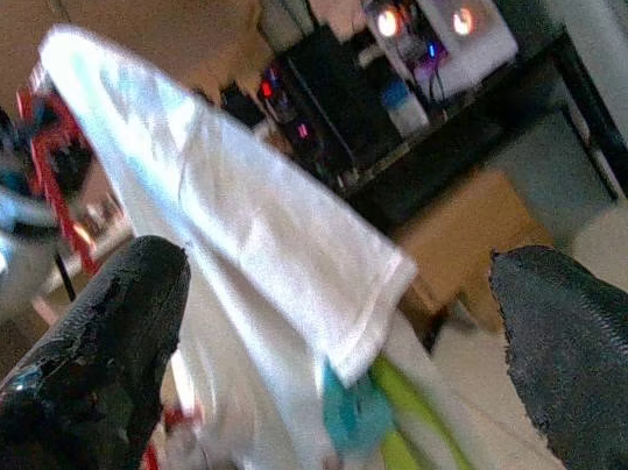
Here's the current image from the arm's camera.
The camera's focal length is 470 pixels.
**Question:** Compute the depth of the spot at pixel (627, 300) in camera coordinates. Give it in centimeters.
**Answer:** Seen from the camera, the spot at pixel (627, 300) lies at a depth of 7.3 centimeters.

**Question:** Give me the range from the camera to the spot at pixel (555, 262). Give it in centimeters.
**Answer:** The distance from the camera to the spot at pixel (555, 262) is 8.4 centimeters.

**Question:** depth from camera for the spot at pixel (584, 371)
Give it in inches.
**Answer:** The z-distance from the camera to the spot at pixel (584, 371) is 2.8 inches.

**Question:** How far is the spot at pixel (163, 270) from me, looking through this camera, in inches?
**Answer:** The range from the camera to the spot at pixel (163, 270) is 3.3 inches.

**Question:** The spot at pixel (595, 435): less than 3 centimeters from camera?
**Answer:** No

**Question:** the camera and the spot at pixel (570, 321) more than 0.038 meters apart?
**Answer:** Yes

